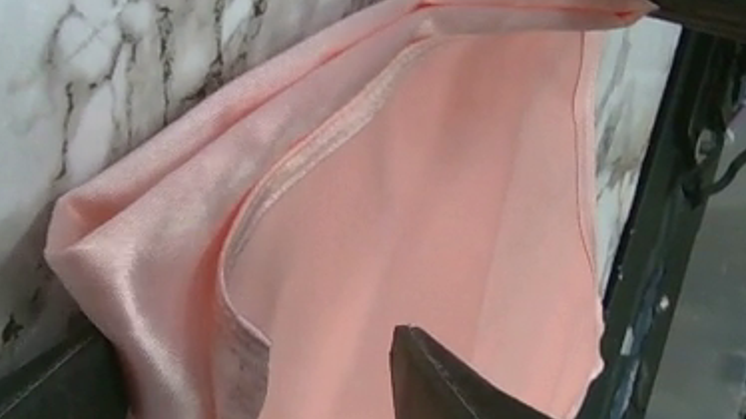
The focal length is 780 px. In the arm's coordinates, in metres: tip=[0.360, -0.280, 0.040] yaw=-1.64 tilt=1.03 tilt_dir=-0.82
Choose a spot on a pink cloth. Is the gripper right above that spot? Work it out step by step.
Pink cloth: pixel (393, 174)
Spot straight below the gripper: (228, 339)
Gap right in the image: about 0.079 m
Gap up in the image: about 0.025 m
Image right, in the arm's axes = (cos(yaw), sin(yaw)) = (cos(-1.64), sin(-1.64)) = (-0.069, -0.998)
Image up, in the arm's axes = (-sin(yaw), cos(yaw)) = (0.998, -0.069)
Move = gap right * image right + gap up * image up = 0.079 * (-0.069, -0.998) + 0.025 * (0.998, -0.069) = (0.019, -0.081) m
New position = tip + move = (0.360, -0.280) + (0.019, -0.081) = (0.379, -0.361) m
Distance to move = sqrt(0.019^2 + (-0.081)^2) = 0.083 m
Lined up (within 0.02 m)? 0.083 >= 0.02, so no
